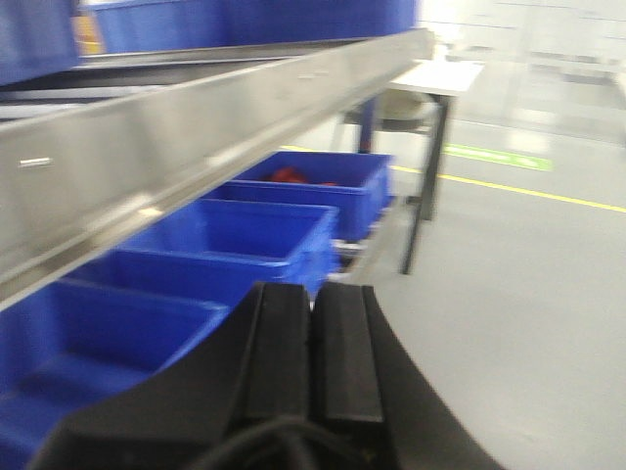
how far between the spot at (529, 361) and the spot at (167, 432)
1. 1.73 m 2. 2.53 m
1

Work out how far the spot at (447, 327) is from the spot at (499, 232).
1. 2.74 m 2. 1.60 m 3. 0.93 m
3

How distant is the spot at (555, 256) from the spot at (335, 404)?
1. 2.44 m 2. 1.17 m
1

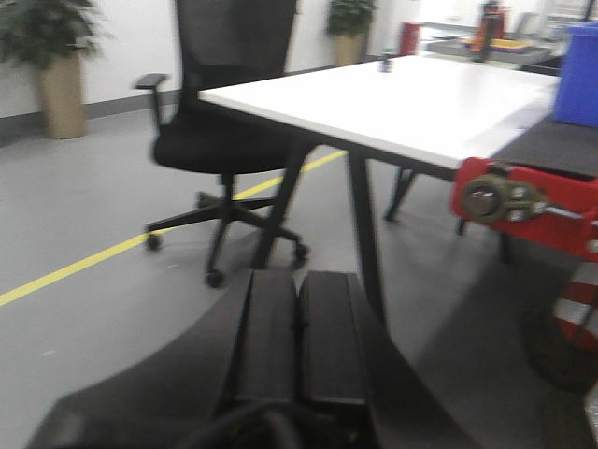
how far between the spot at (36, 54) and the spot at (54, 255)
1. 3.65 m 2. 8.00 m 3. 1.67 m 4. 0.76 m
3

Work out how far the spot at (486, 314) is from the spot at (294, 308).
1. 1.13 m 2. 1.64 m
2

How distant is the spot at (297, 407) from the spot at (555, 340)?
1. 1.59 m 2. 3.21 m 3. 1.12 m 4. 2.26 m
1

